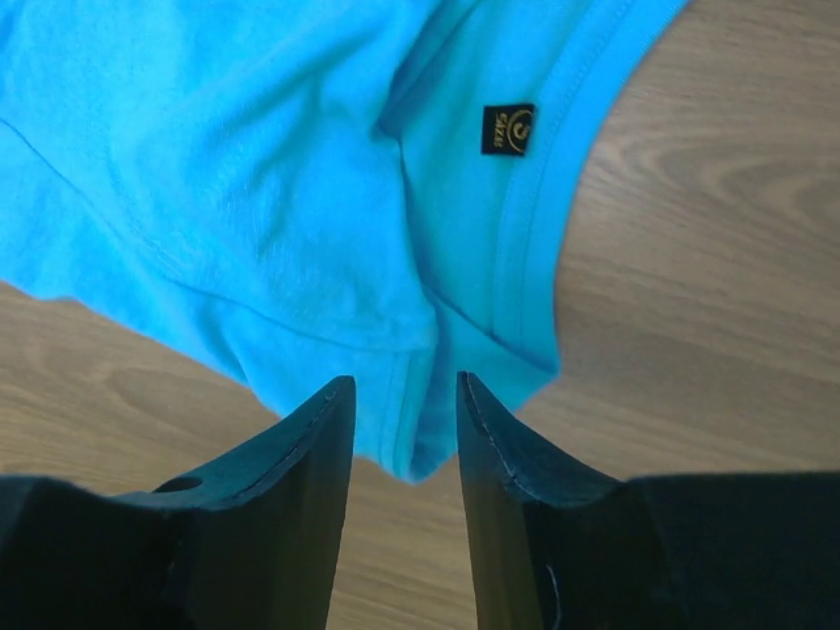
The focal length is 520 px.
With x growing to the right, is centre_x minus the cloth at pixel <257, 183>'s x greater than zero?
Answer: yes
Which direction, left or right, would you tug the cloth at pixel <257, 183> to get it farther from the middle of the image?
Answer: left
